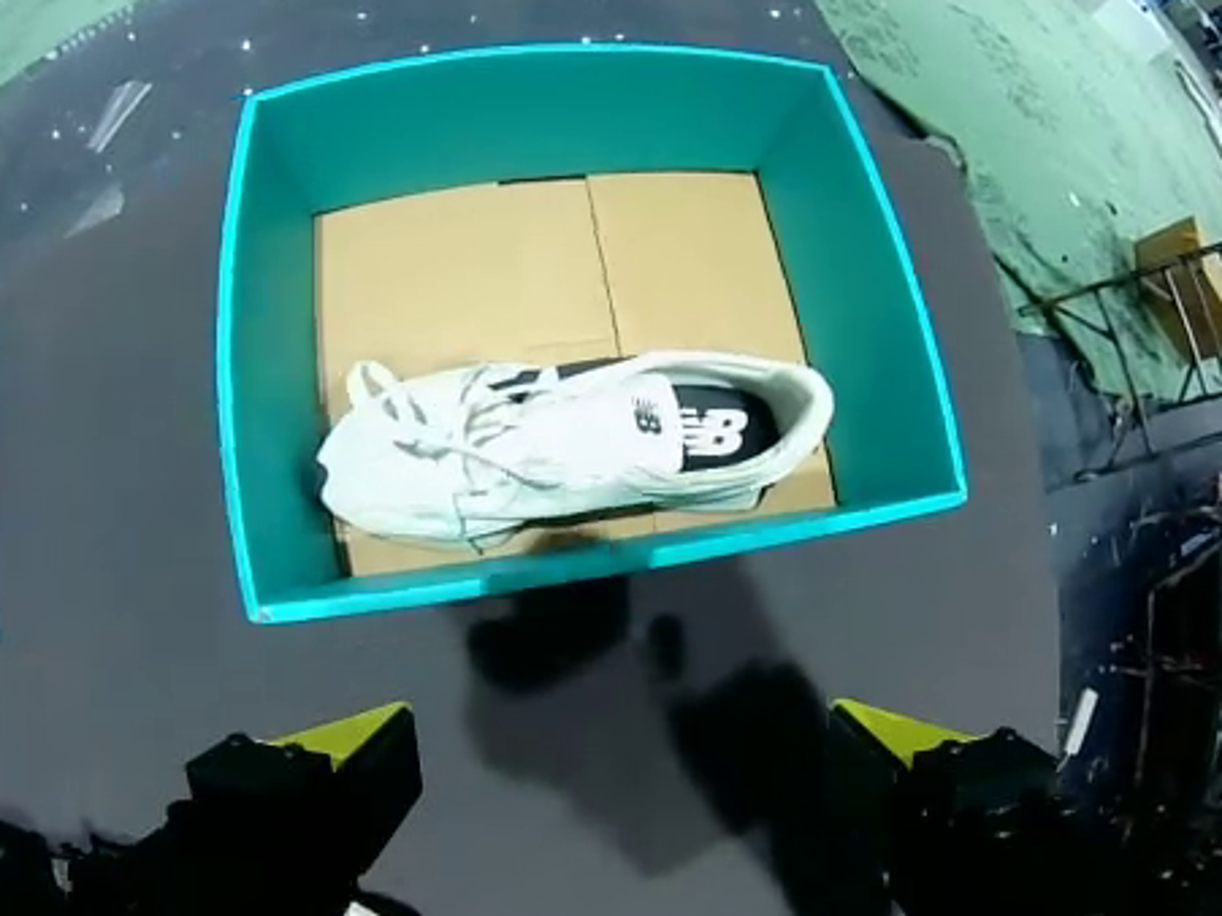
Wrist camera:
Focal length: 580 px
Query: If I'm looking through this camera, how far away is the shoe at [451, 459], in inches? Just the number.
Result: 11.2
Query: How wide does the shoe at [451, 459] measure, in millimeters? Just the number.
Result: 79
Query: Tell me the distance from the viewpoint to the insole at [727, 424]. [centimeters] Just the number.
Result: 34.5
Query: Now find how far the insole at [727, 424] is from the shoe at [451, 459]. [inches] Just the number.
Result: 6.5
